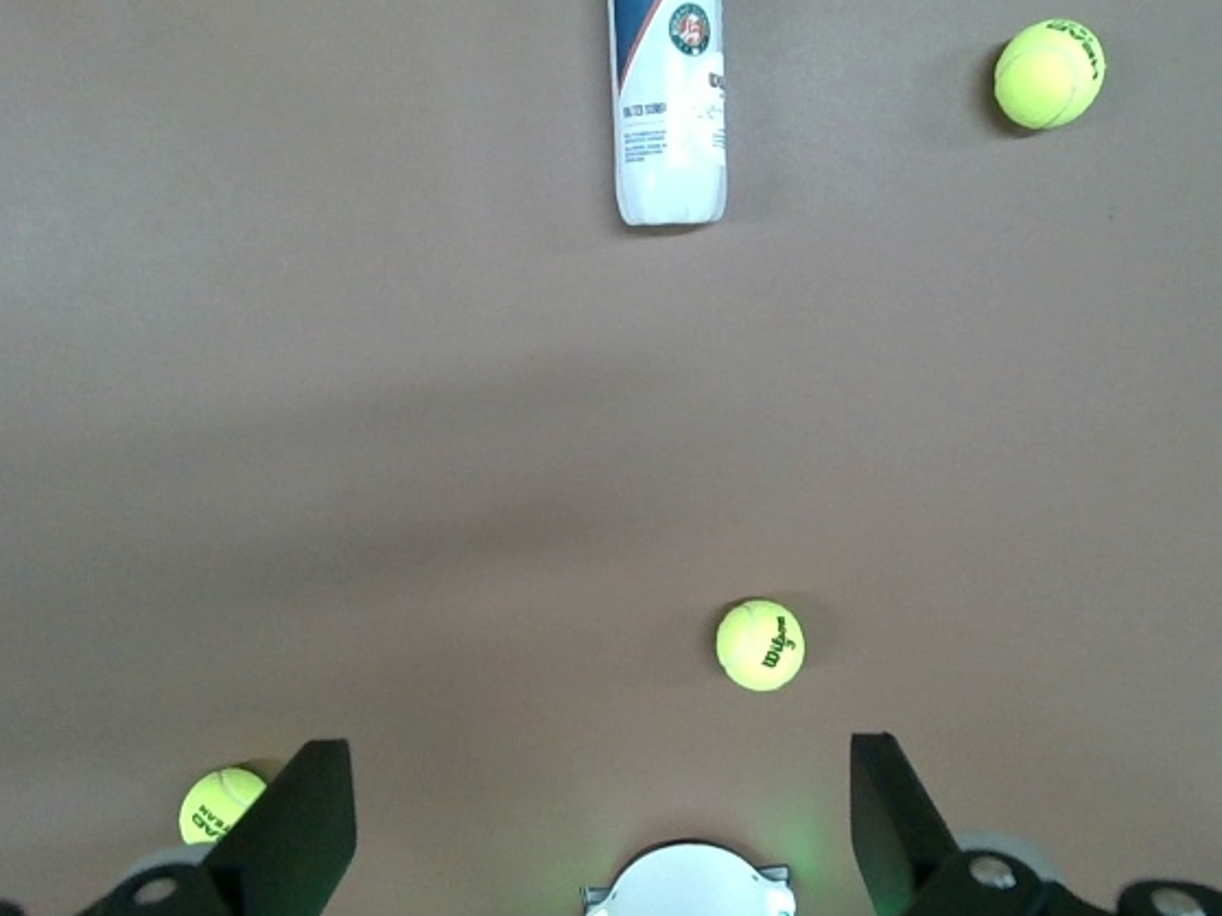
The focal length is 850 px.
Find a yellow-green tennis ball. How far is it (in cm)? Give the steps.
Location: (1050, 75)
Edges: (1050, 20), (1050, 127)
Size in pixels = 127 - 20 = 107 px
Real size ≈ 6.5 cm
Depth = focal length × real size / size in pixels = 850 × 6.5 / 107 = 51.6 cm
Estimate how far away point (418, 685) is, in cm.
69.7
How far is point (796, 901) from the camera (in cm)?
75.8
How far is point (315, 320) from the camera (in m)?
0.619
